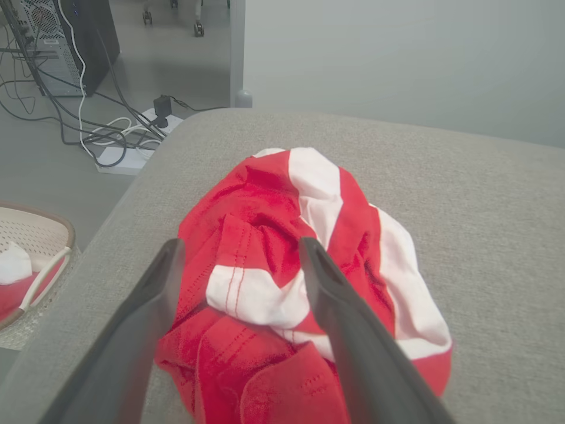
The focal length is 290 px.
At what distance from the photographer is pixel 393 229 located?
7.90 inches

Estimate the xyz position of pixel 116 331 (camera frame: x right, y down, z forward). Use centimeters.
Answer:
(-4.0, 2.9, 6.3)

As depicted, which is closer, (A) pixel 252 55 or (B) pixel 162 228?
(B) pixel 162 228

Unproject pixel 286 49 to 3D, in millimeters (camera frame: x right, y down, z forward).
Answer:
(7, -335, 613)

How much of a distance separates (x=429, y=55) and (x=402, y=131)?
312 mm

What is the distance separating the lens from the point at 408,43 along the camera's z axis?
1.890 feet

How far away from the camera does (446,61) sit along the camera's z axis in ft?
1.932

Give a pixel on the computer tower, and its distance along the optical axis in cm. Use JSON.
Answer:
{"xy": [65, 47], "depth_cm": 90.8}

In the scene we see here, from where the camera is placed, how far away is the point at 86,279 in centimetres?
20.7

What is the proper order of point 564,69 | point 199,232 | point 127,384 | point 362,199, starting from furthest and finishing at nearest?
point 564,69 → point 362,199 → point 199,232 → point 127,384

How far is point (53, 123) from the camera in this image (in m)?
0.977

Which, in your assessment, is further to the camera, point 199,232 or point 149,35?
point 149,35

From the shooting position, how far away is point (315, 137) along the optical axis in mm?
349

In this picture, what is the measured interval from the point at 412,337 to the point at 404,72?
0.595 meters

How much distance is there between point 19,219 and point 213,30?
1.731m

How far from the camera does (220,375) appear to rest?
0.399 ft

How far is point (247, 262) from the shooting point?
15.9 cm

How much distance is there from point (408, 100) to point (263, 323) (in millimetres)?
650
